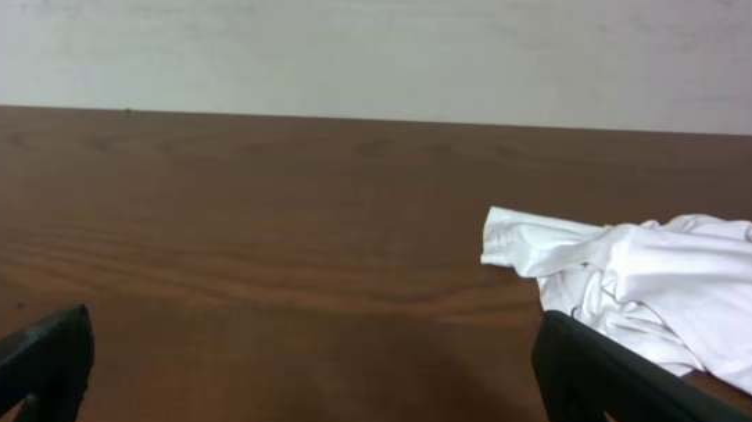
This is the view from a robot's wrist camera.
the white garment located at [658, 283] left or right of hand = Right
the white garment located at [658, 283] forward distance from tips along the tool axis = 173 mm
